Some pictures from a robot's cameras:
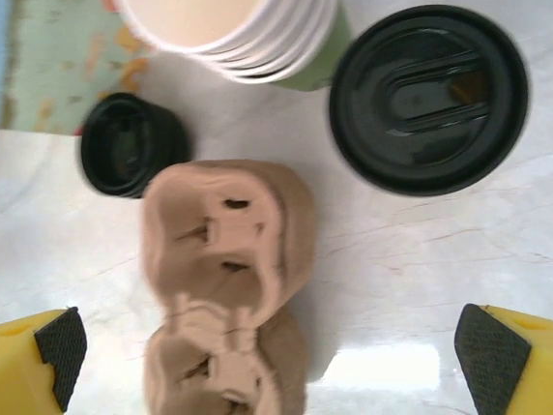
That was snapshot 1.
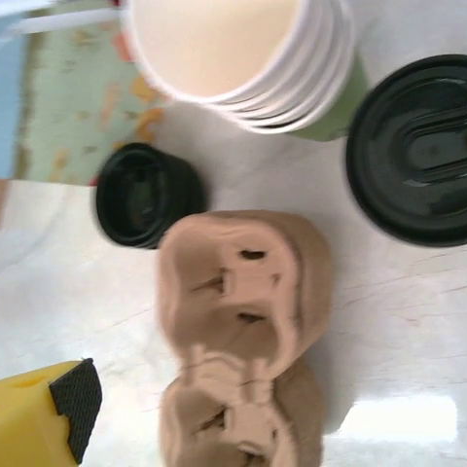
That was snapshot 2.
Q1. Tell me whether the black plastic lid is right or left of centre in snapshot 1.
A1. right

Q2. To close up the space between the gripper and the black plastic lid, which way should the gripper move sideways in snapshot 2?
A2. right

